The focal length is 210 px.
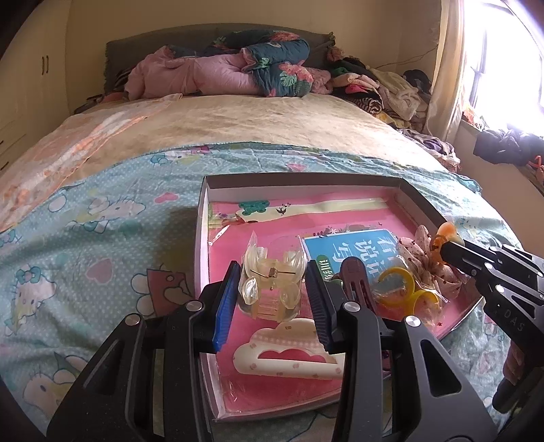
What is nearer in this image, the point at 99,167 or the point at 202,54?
the point at 99,167

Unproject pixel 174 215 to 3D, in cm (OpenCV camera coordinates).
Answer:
(-10.9, -0.1, 21.8)

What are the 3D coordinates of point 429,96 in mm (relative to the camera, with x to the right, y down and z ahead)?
(1426, -1086, 1244)

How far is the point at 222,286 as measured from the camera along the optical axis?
92 millimetres

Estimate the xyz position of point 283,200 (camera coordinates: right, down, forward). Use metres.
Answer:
(0.015, -0.020, 0.263)

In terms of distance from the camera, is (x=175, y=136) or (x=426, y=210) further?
(x=175, y=136)

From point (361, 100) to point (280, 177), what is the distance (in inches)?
58.39

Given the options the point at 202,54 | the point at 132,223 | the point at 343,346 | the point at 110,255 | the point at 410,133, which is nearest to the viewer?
the point at 343,346

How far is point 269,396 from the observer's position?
100mm

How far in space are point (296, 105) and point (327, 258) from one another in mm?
809

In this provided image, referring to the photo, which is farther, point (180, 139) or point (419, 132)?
point (419, 132)

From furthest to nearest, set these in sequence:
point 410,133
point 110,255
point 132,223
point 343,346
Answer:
point 410,133 > point 132,223 > point 110,255 > point 343,346

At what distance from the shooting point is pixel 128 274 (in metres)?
0.154

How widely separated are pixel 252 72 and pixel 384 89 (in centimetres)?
112.2

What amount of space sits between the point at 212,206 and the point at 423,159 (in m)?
0.659

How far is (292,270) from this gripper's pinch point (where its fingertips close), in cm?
2.9

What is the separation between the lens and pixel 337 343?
2.49 inches

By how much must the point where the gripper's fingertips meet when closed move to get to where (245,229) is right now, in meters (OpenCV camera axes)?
(-0.026, -0.021, 0.088)

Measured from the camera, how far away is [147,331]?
0.063m

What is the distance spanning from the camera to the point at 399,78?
1328mm

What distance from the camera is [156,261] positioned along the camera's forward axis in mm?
170

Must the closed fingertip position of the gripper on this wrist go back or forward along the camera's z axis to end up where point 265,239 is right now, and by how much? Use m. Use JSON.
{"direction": "forward", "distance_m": 0.079}

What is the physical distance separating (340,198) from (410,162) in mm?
386

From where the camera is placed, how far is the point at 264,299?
0.312 feet

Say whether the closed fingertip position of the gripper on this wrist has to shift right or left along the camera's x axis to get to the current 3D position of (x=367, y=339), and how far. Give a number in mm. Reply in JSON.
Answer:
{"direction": "right", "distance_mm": 32}

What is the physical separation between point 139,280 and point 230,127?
41.7cm

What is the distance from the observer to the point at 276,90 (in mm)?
939
